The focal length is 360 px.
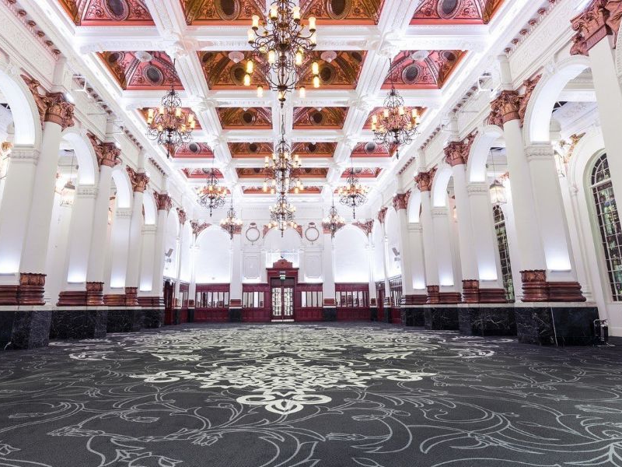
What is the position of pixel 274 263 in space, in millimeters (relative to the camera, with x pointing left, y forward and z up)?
(1918, 18376, -1527)

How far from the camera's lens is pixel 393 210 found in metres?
15.8

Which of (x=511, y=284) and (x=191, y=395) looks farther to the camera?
(x=511, y=284)

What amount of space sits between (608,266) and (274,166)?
833cm

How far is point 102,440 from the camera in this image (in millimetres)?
1718

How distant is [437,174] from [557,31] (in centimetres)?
493

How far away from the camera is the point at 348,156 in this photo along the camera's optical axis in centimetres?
1358

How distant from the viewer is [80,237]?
817cm

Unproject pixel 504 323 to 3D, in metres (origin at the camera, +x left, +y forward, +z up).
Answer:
(-4.24, 8.38, -1.99)

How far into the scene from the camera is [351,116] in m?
10.8

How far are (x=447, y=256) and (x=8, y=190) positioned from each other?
1056cm

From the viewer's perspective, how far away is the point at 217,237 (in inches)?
725

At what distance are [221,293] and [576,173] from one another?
47.5 feet

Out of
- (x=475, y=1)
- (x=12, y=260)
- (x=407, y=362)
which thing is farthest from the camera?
(x=475, y=1)

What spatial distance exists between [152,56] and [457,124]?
784cm

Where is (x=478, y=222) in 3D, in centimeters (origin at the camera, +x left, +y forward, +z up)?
(-400, 908, 27)

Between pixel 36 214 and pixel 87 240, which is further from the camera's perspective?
pixel 87 240

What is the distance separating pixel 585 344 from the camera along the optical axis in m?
6.01

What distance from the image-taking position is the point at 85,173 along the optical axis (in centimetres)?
840

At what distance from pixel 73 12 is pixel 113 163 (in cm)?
334

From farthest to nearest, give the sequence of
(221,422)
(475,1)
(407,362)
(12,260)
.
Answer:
(475,1) → (12,260) → (407,362) → (221,422)

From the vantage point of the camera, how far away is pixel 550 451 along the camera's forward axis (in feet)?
5.72

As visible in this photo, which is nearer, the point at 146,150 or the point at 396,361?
the point at 396,361
